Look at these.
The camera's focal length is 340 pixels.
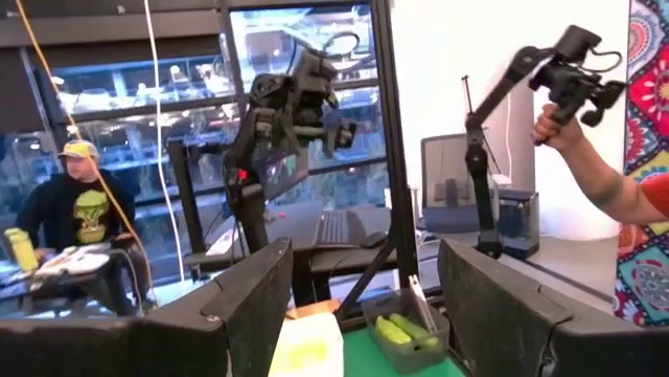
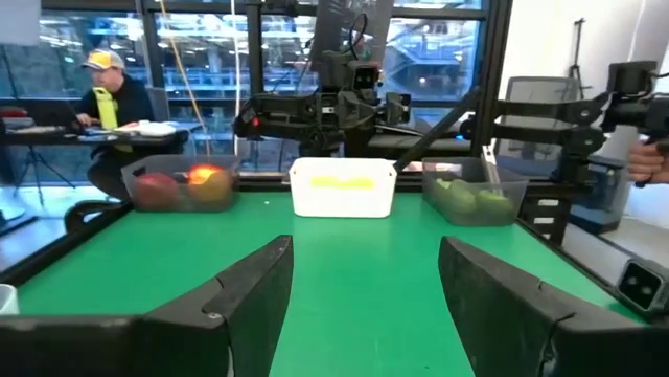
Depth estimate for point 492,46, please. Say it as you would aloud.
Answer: sixty-seven centimetres
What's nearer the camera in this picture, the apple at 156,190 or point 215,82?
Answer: the apple at 156,190
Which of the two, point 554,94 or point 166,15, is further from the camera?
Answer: point 166,15
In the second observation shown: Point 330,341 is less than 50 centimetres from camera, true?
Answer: yes
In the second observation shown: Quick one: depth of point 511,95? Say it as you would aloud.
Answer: two hundred forty centimetres
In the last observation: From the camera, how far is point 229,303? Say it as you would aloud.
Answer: six centimetres
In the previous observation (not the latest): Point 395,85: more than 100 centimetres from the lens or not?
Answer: no
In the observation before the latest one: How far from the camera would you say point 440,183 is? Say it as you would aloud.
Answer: two hundred seventy-one centimetres
